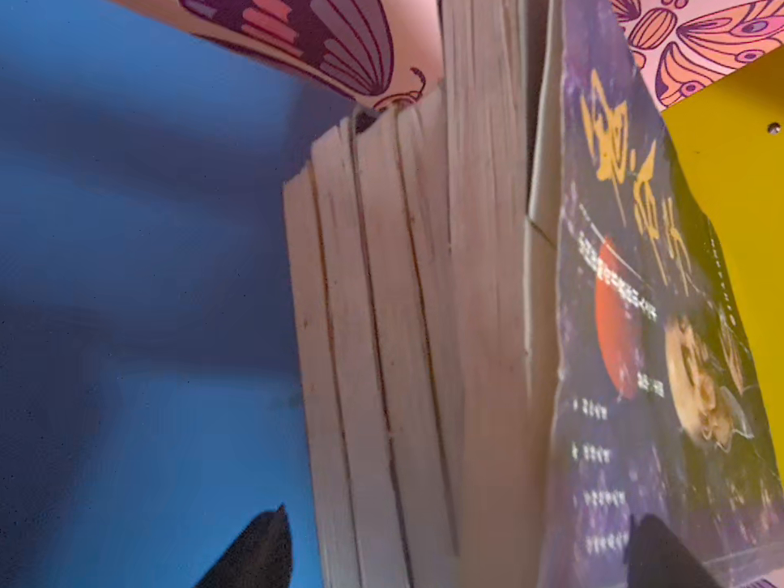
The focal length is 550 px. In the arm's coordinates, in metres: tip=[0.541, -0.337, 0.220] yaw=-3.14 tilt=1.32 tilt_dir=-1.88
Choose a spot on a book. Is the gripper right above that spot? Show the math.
Book: pixel (533, 399)
Spot straight below the gripper: (452, 551)
Offset right in the picture: about -0.006 m, after correcting for the viewing angle (in raw pixels, the point is right of the landing spot)
Offset up in the picture: about 0.016 m
Picture right, in the arm's axes = (cos(yaw), sin(yaw)) = (cos(-3.14), sin(-3.14)) = (-1.000, -0.002)
Picture up, in the arm's axes = (-sin(yaw), cos(yaw)) = (0.002, -1.000)
Move = offset right * picture right + offset up * picture up = -0.006 * (-1.000, -0.002) + 0.016 * (0.002, -1.000) = (0.006, -0.016) m
Target = tip + move = (0.541, -0.337) + (0.006, -0.016) = (0.547, -0.353) m
Distance to move = sqrt(0.006^2 + (-0.016)^2) = 0.017 m
Lined up (within 0.02 m)? 0.017 < 0.02, so yes
